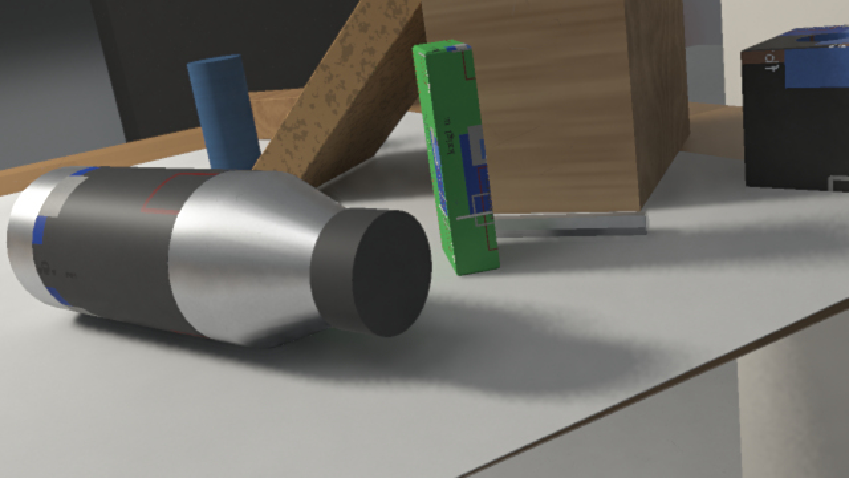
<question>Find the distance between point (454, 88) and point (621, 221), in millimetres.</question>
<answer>71</answer>
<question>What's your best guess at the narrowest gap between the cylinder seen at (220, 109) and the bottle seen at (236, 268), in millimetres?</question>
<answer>167</answer>
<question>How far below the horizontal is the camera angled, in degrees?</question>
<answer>17</answer>
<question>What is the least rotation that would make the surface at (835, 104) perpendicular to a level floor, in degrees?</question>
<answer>0</answer>
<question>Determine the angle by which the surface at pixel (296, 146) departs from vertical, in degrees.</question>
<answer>0</answer>
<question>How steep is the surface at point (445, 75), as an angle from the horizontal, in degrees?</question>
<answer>90</answer>
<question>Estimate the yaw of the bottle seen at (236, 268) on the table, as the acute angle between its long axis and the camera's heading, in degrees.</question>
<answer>51</answer>
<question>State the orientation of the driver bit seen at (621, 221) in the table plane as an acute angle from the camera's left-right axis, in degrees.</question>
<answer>22</answer>
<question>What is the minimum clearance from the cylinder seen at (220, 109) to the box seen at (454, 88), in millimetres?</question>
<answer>210</answer>
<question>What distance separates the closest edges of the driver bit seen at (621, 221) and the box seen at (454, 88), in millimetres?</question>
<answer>4</answer>
